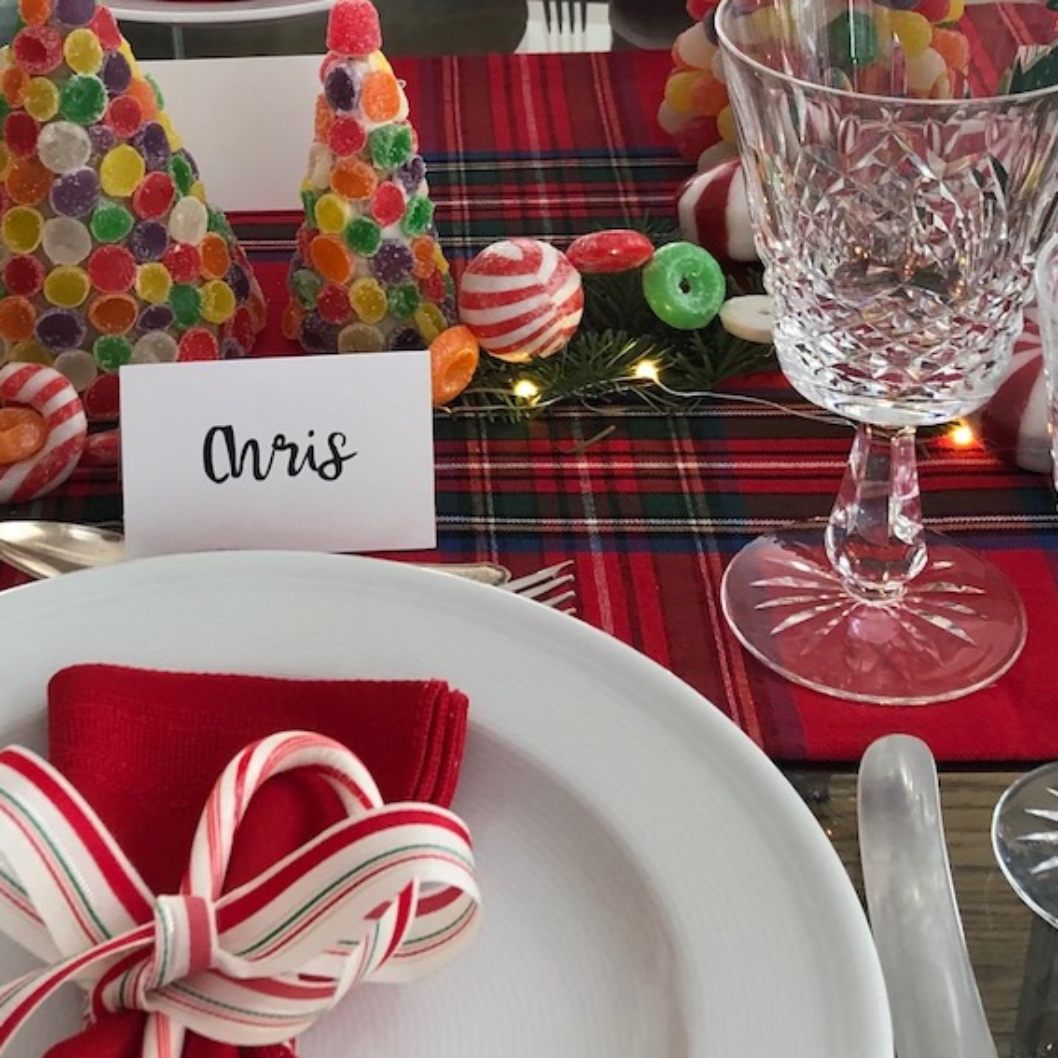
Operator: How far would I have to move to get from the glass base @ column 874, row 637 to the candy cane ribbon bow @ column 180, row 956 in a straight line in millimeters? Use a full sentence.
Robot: The Euclidean distance from the glass base @ column 874, row 637 to the candy cane ribbon bow @ column 180, row 956 measures 236 millimeters.
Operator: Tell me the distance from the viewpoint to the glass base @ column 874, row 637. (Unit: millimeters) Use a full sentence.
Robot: Looking through the camera, the glass base @ column 874, row 637 is about 680 millimeters away.
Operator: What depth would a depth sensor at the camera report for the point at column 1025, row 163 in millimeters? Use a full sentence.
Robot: Measured from the camera, the point at column 1025, row 163 is 630 millimeters away.
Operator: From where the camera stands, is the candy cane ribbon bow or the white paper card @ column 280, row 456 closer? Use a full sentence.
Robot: Looking at the candy cane ribbon bow and the white paper card @ column 280, row 456, the camera sits closer to the candy cane ribbon bow.
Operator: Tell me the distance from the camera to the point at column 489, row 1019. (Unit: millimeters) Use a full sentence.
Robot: The range from the camera to the point at column 489, row 1019 is 568 millimeters.
